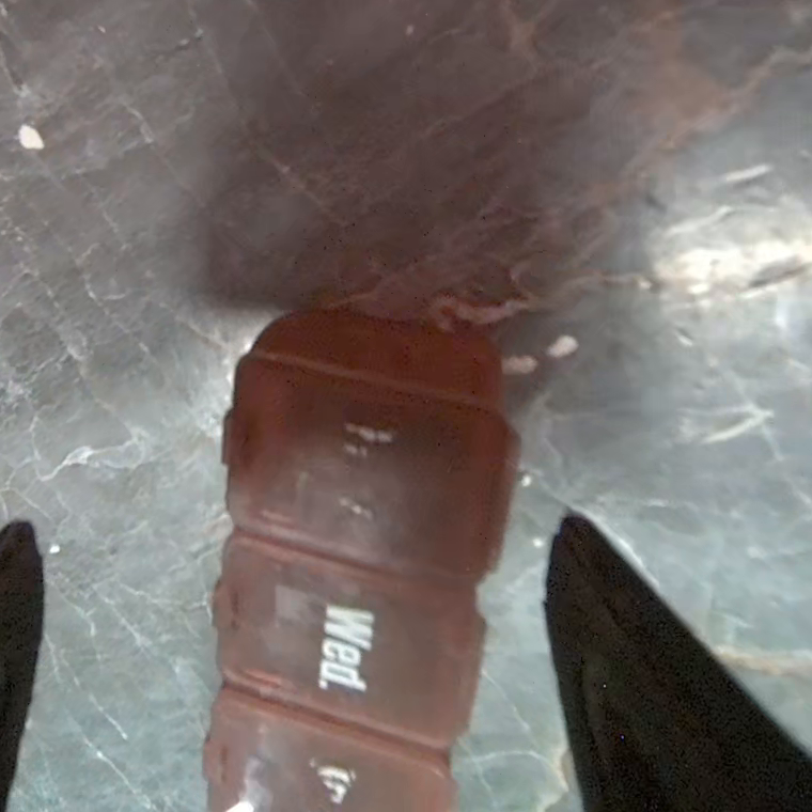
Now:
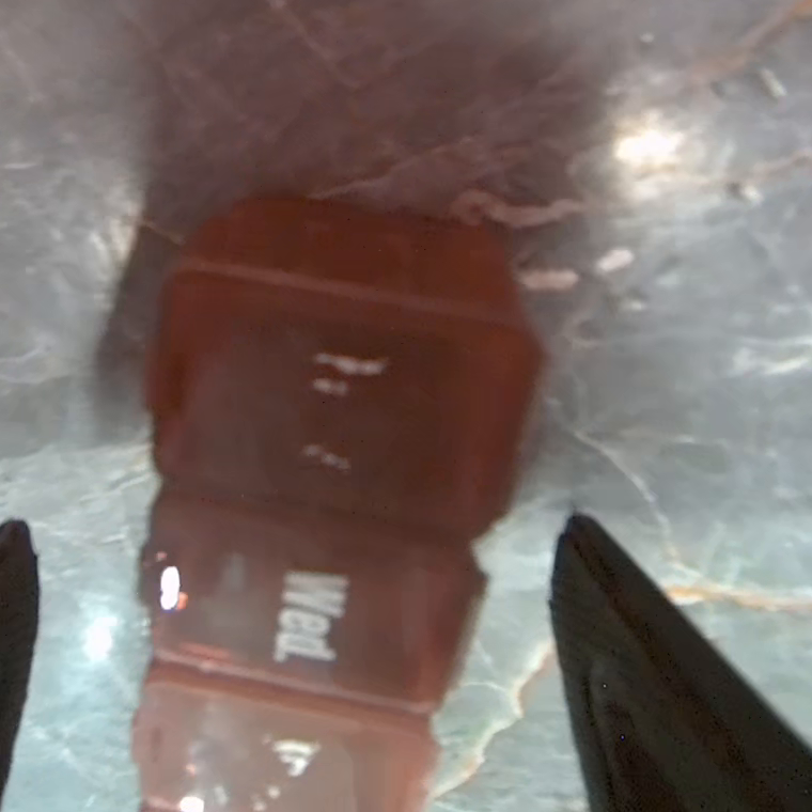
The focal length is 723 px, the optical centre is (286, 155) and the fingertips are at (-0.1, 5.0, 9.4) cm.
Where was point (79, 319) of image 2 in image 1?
[162, 414]
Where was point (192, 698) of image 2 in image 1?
[251, 718]
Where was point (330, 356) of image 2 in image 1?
[354, 426]
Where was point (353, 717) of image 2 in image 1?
[383, 748]
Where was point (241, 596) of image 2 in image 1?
[291, 626]
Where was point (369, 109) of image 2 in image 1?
[356, 240]
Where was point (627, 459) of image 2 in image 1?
[610, 523]
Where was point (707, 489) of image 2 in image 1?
[687, 550]
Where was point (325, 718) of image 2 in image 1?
[360, 747]
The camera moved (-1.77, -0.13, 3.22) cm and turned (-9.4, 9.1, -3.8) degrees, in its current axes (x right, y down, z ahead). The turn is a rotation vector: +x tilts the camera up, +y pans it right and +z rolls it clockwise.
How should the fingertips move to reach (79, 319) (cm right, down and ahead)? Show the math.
Match in image 1: (162, 414)
Lens distortion: small
Corrected for the turn = (162, 414) rotated by (9.4, -9.1, 3.8) degrees = (34, 282)
Shift in x = 34 - 79 = -45 px
Pixels from centre = 34 - 286 = -252 px
Depth = (focal length * move right - pixels from centre * move ahead) / shift = (723 * (-1.77) - (-252) * 3.22) / (-45) = (-1279.71 - (-811.44)) / (-45) = -468.27 / (-45) = 10.4 cm
Right of the camera ~ -3.0 cm
Down from the camera ~ 2.2 cm
Offset = (right, down, depth) - fingertips = (-3.0, 2.2, 10.4) - (-0.1, 5.0, 9.4) = (-2.9, -2.8, 1.0) cm
Between the fingers? no
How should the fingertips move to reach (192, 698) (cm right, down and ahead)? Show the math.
Match in image 1: (251, 718)
Lens distortion: small
Corrected for the turn = (251, 718) rotated by (9.4, -9.1, 3.8) degrees = (113, 551)
Shift in y = 551 - 698 = -147 px
Pixels from centre = 551 - 155 = 396 px
Depth = (focal length * move down - pixels from centre * move ahead) / shift = (723 * (-0.13) - 396 * 3.22) / (-147) = (-93.99 - 1275.12) / (-147) = -1369.11 / (-147) = 9.3 cm
Right of the camera ~ -1.2 cm
Down from the camera ~ 6.6 cm
Offset = (right, down, depth) - fingertips = (-1.2, 6.6, 9.3) - (-0.1, 5.0, 9.4) = (-1.1, 1.6, -0.1) cm
Between the fingers? maybe
